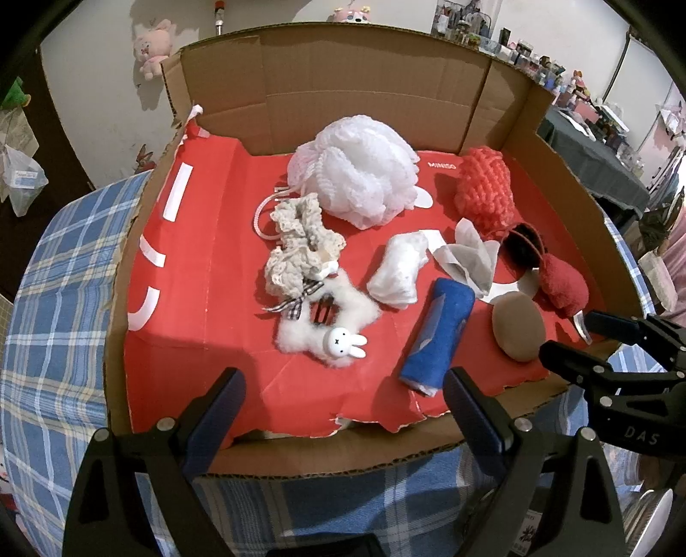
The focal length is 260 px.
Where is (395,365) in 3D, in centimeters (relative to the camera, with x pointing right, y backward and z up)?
(3.1, -14.9, -4.0)

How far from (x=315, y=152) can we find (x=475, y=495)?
258 millimetres

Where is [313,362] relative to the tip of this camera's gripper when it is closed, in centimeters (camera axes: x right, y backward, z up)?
(-1.7, -1.6, -0.2)

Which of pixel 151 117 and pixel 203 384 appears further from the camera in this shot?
pixel 151 117

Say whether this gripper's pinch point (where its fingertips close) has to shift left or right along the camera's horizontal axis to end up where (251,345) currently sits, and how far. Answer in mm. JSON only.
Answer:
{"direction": "left", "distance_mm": 55}

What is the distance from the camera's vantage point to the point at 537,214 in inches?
8.54

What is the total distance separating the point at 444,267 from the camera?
18.1cm

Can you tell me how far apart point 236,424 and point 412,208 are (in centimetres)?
19.4

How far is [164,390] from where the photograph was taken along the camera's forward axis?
10.4 cm

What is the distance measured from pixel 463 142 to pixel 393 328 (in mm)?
241

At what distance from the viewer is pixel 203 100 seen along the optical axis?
15.7 cm

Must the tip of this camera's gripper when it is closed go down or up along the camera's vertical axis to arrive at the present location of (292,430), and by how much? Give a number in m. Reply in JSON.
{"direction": "down", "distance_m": 0.030}

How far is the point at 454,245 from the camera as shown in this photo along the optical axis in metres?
0.175

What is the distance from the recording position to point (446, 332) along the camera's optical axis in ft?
0.469

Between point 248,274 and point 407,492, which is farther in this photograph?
point 248,274

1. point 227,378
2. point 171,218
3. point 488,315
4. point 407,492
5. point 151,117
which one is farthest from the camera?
point 151,117

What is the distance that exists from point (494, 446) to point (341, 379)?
0.095 meters

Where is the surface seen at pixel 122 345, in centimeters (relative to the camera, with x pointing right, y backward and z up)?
(-10.0, -8.6, -2.2)

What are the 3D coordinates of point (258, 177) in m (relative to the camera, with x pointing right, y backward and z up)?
(-0.078, -0.215, 0.110)

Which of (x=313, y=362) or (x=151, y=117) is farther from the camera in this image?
(x=151, y=117)

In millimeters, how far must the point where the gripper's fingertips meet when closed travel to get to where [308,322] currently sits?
32

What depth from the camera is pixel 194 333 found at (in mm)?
130

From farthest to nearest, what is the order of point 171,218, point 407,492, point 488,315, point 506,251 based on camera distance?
point 506,251 > point 488,315 > point 171,218 > point 407,492

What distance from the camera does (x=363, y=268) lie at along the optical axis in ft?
0.582

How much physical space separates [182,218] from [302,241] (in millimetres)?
88

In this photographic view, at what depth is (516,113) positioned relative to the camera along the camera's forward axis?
0.197 m

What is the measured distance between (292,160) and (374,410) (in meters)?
0.182
